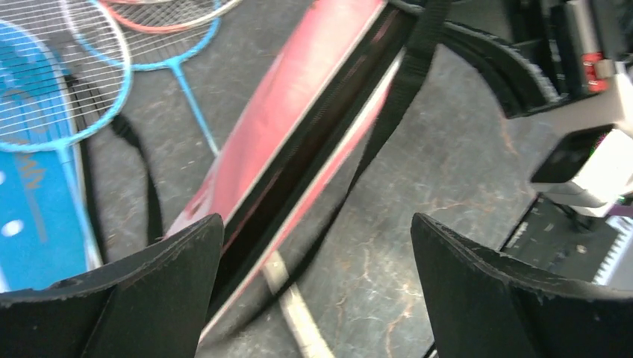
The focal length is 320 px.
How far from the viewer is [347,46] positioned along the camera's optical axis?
0.19 meters

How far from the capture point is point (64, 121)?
1.231 ft

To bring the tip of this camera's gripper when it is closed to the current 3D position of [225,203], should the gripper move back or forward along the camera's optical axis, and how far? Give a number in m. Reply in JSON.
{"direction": "forward", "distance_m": 0.045}

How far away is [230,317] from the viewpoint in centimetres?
35.4

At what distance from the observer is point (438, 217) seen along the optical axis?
417mm

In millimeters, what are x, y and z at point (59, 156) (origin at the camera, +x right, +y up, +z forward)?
(-300, 27, 364)

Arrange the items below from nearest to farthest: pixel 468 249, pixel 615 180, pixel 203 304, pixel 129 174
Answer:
1. pixel 468 249
2. pixel 203 304
3. pixel 615 180
4. pixel 129 174

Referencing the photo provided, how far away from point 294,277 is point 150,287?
303 mm

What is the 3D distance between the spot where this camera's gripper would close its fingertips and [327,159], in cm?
5.1

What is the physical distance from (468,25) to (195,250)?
0.19 meters

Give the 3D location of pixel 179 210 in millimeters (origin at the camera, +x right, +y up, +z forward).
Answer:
(-167, -36, 378)

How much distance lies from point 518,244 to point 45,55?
0.64 meters

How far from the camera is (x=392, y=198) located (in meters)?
0.42

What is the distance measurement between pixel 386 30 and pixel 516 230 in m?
0.36

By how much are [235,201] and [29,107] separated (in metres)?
0.36

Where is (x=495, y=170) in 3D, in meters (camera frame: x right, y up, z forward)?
(0.242, 0.014, 0.447)

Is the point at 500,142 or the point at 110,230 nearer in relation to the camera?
the point at 110,230

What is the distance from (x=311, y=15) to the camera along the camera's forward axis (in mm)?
206

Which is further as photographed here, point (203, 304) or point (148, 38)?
point (148, 38)

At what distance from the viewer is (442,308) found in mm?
111

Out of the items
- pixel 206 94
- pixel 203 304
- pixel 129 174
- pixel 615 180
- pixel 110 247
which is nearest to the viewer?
pixel 203 304

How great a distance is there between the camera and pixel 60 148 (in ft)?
1.20

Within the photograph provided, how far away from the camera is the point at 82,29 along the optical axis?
41.7cm

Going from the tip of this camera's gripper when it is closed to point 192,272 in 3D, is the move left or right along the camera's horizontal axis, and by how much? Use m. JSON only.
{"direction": "left", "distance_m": 0.043}

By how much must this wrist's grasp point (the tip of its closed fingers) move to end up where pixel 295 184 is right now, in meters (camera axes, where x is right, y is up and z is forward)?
(-0.014, 0.016, 0.042)

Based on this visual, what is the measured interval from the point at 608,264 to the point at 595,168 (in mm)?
367
